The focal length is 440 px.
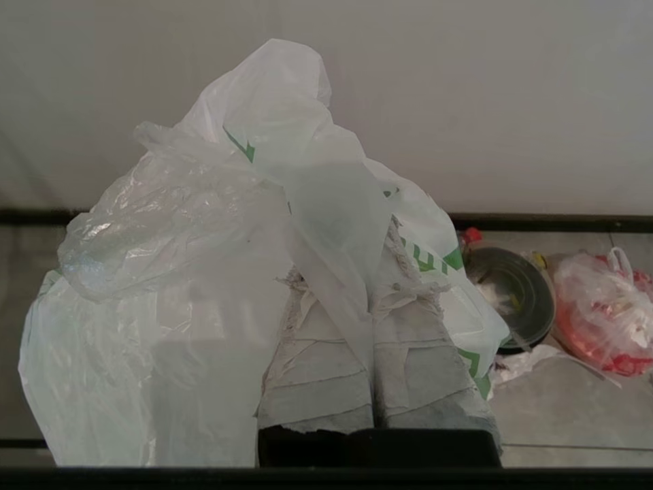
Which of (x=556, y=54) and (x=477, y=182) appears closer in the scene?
(x=556, y=54)

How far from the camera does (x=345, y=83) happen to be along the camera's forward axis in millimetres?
518

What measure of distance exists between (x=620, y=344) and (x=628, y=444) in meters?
0.15

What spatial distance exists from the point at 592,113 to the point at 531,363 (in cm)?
37.5

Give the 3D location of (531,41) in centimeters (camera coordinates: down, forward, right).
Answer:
(-21.4, 46.5, 21.4)

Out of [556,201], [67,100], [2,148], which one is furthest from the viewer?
[556,201]

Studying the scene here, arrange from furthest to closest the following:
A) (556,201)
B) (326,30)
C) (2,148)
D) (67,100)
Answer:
(556,201) > (2,148) > (67,100) > (326,30)

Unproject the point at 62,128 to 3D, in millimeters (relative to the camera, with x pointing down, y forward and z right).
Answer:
(-159, 588, -363)

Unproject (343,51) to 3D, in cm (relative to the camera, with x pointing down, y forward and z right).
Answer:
(-20.9, 47.6, 1.7)

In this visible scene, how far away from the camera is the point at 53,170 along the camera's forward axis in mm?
678

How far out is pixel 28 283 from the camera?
2.527ft

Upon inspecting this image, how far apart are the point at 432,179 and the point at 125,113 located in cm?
45.2

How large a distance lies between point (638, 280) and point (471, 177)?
0.992 ft

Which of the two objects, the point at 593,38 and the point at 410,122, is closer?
the point at 593,38

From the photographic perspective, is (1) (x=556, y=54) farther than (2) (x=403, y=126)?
No

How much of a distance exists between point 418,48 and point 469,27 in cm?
5.3

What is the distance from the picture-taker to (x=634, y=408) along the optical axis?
676mm

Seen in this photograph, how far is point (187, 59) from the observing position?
19.07 inches

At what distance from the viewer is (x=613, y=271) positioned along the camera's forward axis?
678 millimetres

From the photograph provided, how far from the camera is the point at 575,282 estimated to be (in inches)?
26.79

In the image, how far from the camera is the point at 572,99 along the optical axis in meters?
0.54

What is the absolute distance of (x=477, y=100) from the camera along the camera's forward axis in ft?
1.77

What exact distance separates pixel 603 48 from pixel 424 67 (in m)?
0.19
